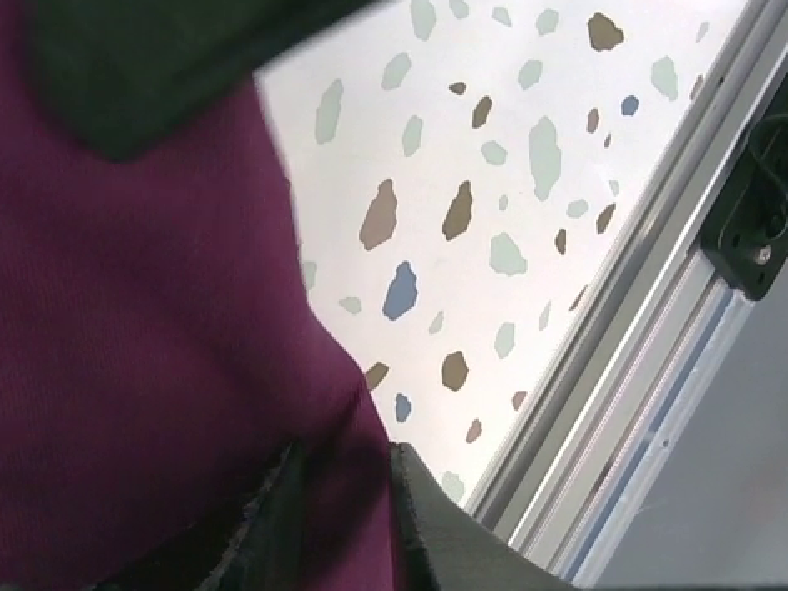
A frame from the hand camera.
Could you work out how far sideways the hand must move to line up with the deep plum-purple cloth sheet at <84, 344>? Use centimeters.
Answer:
4.8 cm to the left or so.
